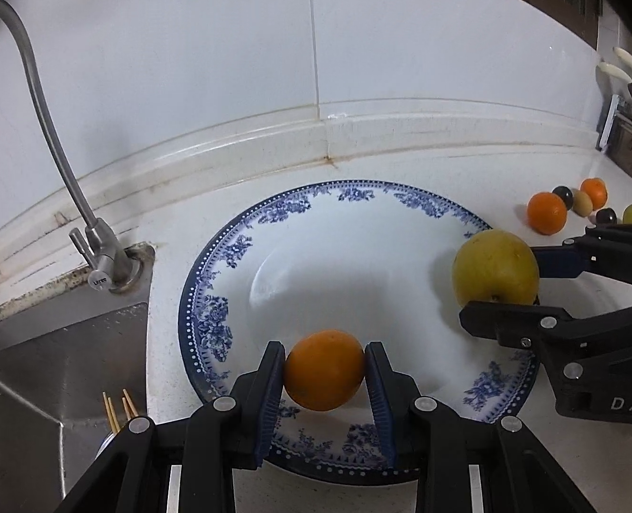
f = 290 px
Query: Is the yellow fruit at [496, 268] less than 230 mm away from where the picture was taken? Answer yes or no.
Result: yes
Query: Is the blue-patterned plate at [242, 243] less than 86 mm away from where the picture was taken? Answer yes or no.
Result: no
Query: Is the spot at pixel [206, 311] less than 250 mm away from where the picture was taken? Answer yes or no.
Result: yes
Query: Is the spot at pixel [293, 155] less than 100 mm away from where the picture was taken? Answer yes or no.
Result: no
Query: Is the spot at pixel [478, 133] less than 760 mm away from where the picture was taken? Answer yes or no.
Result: yes
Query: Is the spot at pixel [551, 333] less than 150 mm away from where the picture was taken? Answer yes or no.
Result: yes
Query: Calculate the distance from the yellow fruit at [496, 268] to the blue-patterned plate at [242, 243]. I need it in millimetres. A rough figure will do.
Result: approx. 159 mm
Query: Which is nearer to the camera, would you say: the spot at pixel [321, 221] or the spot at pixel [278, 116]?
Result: the spot at pixel [321, 221]
